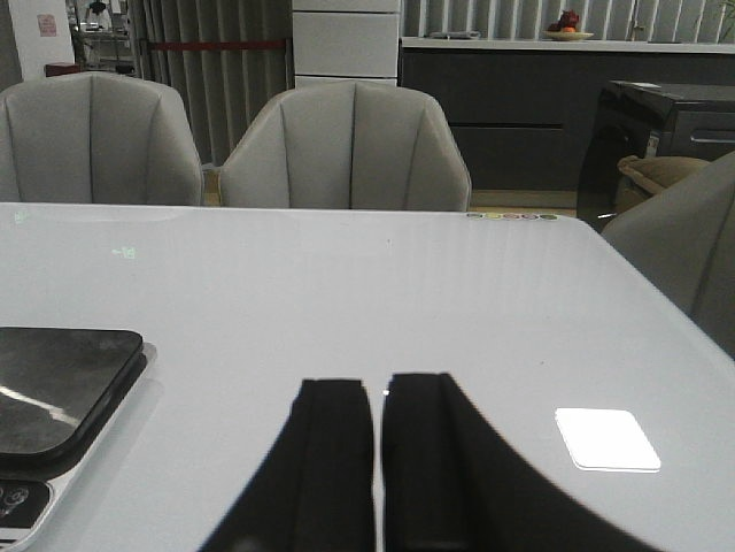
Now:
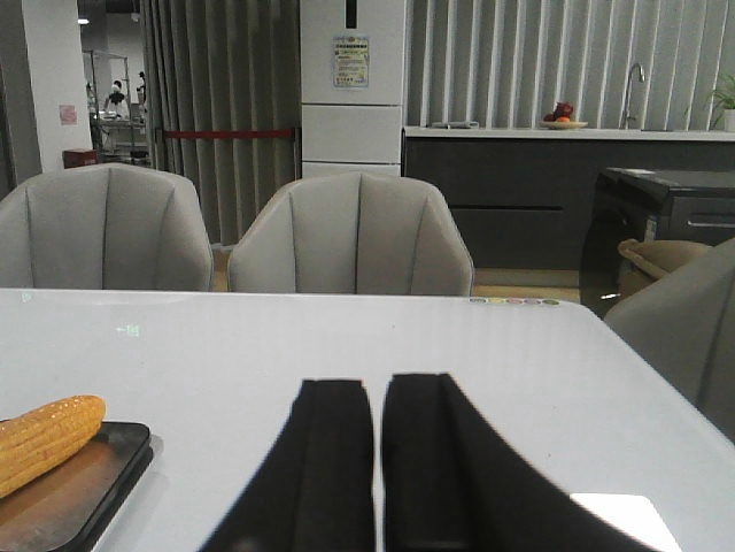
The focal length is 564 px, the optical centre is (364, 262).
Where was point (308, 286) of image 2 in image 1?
[302, 202]
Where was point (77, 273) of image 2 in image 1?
[64, 188]
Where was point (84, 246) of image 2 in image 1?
[70, 160]
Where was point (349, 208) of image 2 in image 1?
[343, 121]
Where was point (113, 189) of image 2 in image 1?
[95, 98]
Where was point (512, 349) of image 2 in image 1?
[508, 262]
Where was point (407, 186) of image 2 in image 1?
[403, 97]
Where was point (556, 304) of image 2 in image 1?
[553, 218]
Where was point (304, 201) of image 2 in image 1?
[296, 112]
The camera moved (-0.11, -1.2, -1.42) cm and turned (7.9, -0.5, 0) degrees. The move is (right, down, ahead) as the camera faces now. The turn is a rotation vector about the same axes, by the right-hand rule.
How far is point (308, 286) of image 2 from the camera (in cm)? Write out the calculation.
Same point in image 1: (302, 202)
Lens distortion: small
Corrected for the turn = (302, 202) rotated by (-7.9, 0.5, 0) degrees = (307, 280)
Disparity in y = 280 - 286 = -6 px, too small to triangulate
Depth: about 117.8 cm
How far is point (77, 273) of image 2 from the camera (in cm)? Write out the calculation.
Same point in image 1: (64, 188)
Lens distortion: small
Corrected for the turn = (64, 188) rotated by (-7.9, 0.5, 0) degrees = (73, 266)
Disparity in y = 266 - 273 = -7 px, too small to triangulate
Depth: about 118.3 cm
